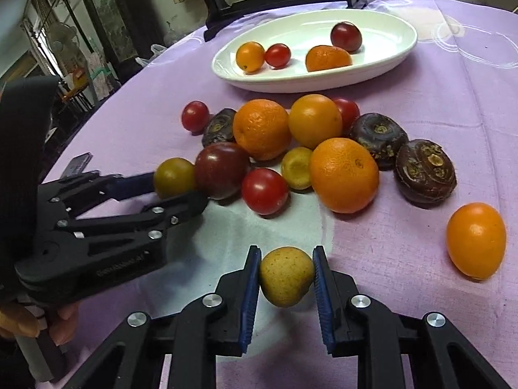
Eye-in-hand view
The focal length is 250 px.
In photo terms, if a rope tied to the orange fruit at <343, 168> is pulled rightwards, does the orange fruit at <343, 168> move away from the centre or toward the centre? away from the centre
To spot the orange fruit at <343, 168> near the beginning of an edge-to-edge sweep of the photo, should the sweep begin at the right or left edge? right
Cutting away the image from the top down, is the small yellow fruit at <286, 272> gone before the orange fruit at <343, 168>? no
